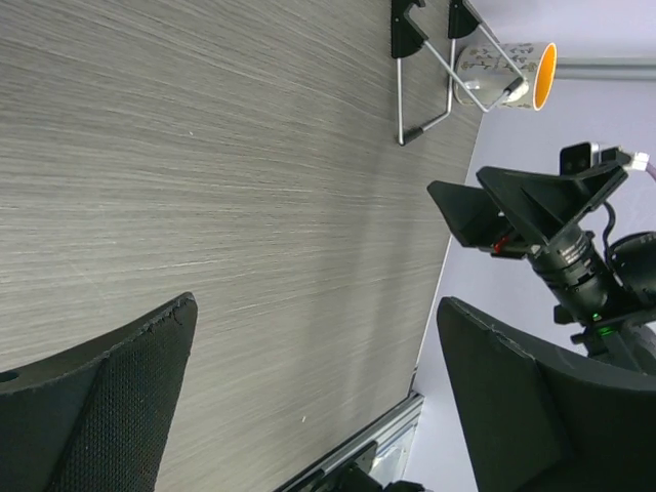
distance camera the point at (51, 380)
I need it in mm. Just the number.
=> 72
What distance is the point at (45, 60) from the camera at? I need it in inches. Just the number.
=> 8.8
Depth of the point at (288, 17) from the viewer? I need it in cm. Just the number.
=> 34.1
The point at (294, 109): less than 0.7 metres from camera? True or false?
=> True
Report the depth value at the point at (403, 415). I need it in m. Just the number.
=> 0.846
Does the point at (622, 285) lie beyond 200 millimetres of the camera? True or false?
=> True
